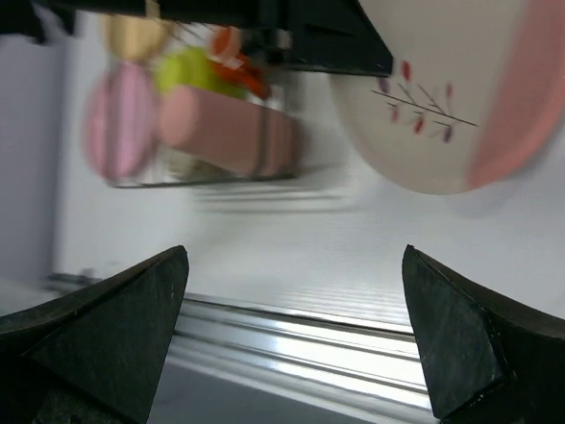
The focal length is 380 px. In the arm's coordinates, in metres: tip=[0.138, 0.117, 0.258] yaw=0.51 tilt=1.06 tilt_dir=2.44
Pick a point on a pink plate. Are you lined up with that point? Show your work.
Pink plate: at (477, 94)
Spot straight below the gripper: (447, 248)
Error right in the picture ≈ 0.040 m
Error up in the picture ≈ 0.123 m
Picture right, in the arm's axes = (cos(yaw), sin(yaw)) = (cos(0.51), sin(0.51)) = (0.873, 0.488)
Picture up, in the arm's axes = (-sin(yaw), cos(yaw)) = (-0.488, 0.873)
Move = error right × picture right + error up × picture up = 0.040 × (0.873, 0.488) + 0.123 × (-0.488, 0.873) = (-0.025, 0.127) m
Target = tip + move = (0.138, 0.117) + (-0.025, 0.127) = (0.113, 0.244) m
Length of the move = √((-0.025)² + 0.127²) = 0.129 m
Lined up (within 0.02 m)? 0.129 ≥ 0.02, so no
